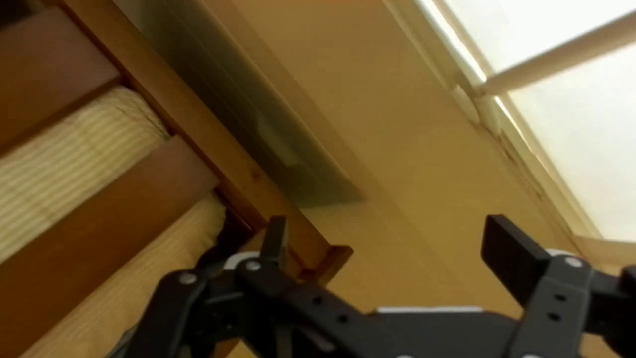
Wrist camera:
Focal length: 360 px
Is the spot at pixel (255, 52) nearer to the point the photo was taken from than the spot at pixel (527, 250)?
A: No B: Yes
A
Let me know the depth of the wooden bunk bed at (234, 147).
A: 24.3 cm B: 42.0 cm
B
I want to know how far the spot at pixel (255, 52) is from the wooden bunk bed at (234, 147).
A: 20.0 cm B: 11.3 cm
B
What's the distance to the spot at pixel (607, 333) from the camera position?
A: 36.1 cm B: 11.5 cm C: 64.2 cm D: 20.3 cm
B
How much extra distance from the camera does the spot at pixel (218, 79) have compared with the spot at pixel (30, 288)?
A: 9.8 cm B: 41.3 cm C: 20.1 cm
C
